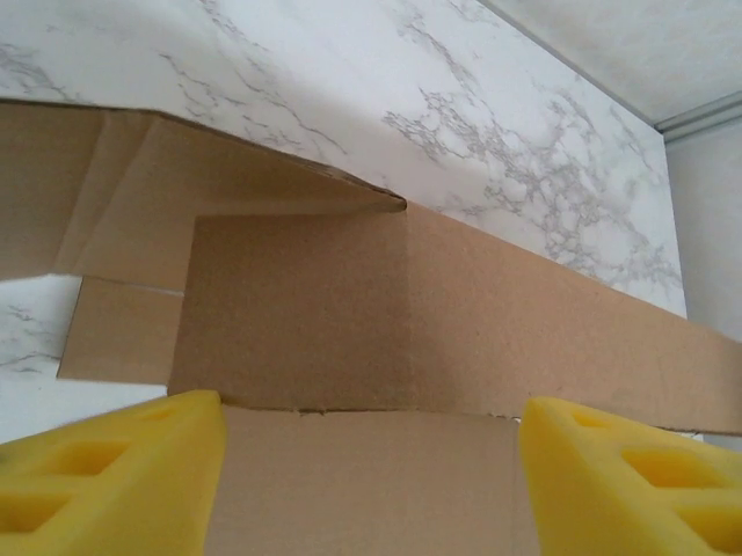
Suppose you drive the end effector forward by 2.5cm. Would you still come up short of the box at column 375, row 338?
no
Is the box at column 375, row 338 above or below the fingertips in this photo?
above
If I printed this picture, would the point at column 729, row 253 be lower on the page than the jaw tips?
no
